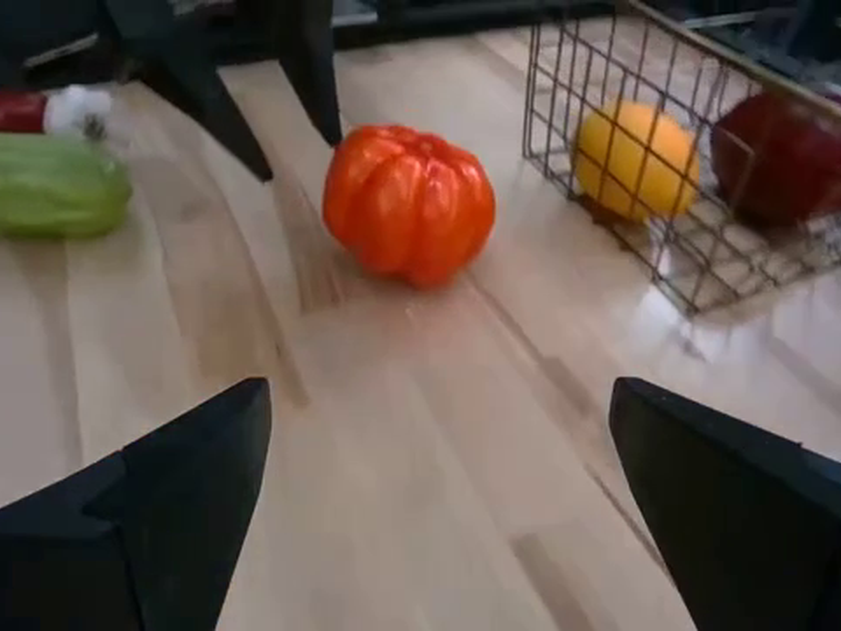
(1) To get the tool pointing straight at the yellow lemon-shaped fruit, which way do I go and by how much, in inches? Positive means right and up.
Solution: 4.9, 0.4
(2) Robot self-check: advance 3 inches in gripper direction; still short of the yellow lemon-shaped fruit?
Solution: Yep
